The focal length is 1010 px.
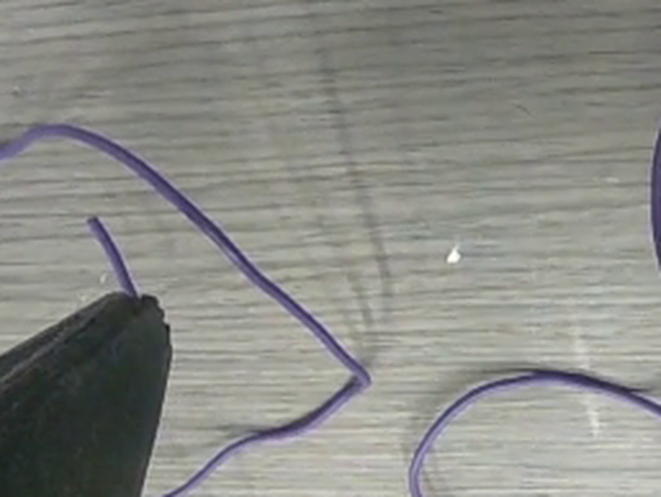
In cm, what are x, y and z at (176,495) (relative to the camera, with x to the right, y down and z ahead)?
(-3.5, 5.7, 24.5)

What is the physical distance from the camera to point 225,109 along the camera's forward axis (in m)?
0.174

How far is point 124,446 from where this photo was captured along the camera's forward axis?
0.140 meters

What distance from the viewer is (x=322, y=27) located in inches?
6.30

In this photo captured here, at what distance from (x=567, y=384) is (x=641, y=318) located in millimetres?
23

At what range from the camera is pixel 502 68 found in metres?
0.157

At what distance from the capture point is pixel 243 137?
17.7cm

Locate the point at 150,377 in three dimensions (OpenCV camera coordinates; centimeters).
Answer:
(-2.5, 1.8, 15.1)

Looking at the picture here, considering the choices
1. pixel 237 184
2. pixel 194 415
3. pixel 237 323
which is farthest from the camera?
pixel 194 415

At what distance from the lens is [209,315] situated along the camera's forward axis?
0.206 m

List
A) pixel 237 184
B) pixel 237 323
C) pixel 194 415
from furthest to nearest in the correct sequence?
pixel 194 415 → pixel 237 323 → pixel 237 184

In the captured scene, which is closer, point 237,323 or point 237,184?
point 237,184

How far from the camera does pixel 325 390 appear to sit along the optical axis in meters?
0.212

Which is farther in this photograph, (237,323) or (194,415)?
(194,415)

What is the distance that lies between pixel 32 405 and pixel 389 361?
10.0 cm

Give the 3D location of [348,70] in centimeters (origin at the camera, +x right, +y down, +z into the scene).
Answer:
(0.3, -2.9, 16.4)

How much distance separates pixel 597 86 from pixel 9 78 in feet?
0.328

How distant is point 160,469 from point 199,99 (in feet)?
0.332

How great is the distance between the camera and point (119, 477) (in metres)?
0.139

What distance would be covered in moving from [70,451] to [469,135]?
0.264 feet

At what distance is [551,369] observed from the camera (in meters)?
0.194

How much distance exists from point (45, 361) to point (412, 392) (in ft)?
0.322
